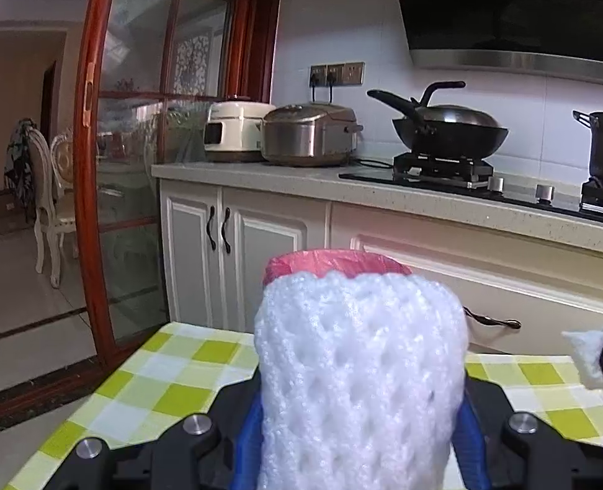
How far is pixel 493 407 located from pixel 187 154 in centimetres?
167.0

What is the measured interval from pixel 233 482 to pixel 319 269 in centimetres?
69.1

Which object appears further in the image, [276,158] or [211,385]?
[276,158]

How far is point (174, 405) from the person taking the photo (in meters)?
0.391

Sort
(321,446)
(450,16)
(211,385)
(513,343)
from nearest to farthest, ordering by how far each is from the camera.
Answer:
(321,446), (211,385), (513,343), (450,16)

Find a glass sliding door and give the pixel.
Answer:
[146, 146]

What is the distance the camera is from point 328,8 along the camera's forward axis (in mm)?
1381

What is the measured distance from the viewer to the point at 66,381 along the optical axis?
1290 millimetres

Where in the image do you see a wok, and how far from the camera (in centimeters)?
[446, 136], 80.9 centimeters

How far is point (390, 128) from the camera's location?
131.1 cm

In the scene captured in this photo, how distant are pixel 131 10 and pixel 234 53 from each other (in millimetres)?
534

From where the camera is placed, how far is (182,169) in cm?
116.2

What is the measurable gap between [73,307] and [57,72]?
12.217 feet

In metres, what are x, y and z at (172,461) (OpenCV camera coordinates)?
(-0.028, 0.044, 0.067)

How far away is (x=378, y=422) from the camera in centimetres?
7.4

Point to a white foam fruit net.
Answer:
(359, 425)

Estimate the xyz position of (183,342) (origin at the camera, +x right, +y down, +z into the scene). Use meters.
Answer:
(-0.175, 0.138, 0.530)

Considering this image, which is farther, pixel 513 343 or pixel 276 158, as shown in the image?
pixel 276 158

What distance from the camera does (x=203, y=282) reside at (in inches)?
48.02

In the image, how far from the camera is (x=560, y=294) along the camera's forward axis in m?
0.542
